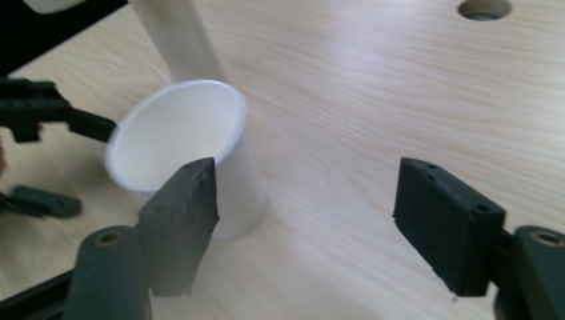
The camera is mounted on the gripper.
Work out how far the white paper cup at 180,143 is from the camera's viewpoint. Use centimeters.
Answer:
18.1 centimeters
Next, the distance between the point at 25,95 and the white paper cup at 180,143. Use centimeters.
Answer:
16.4 centimeters
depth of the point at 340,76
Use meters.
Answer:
0.292 meters
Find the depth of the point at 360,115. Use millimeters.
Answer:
256 millimeters
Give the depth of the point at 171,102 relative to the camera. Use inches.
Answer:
7.2 inches
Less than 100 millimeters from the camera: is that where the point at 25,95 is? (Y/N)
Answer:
N
